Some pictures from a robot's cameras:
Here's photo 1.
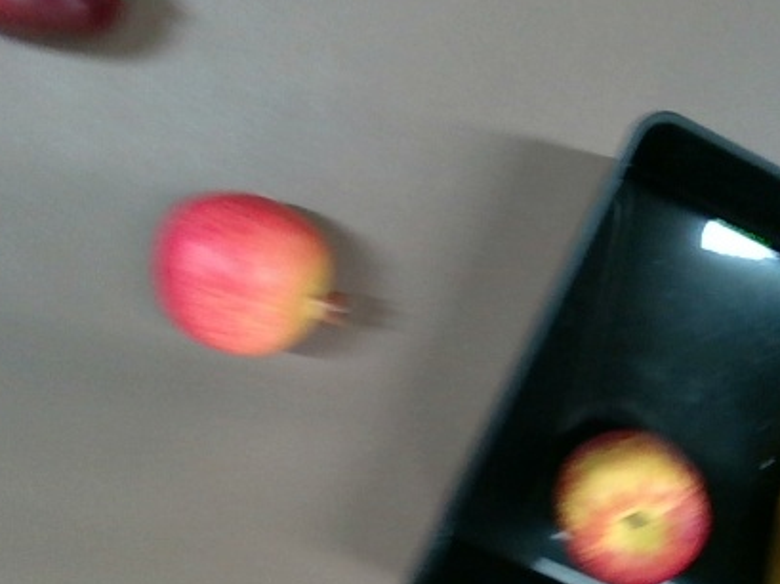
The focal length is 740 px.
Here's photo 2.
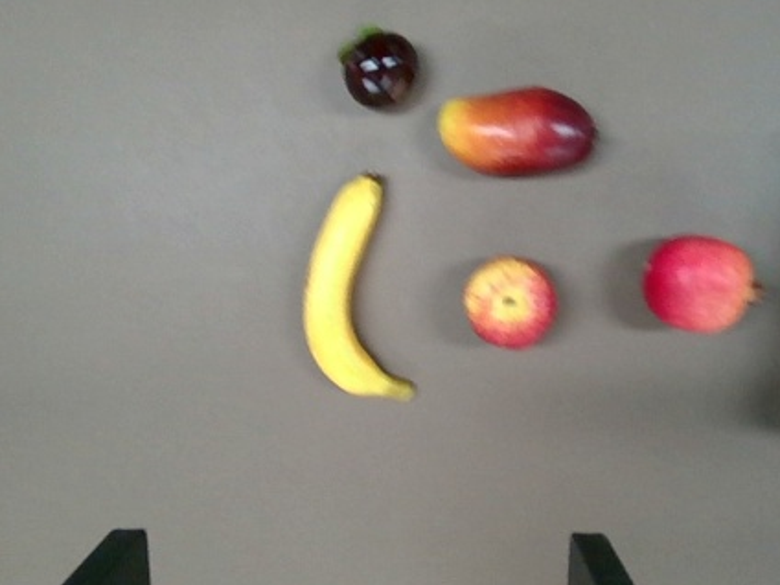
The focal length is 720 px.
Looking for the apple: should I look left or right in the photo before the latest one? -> Right
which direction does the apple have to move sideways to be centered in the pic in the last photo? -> Left
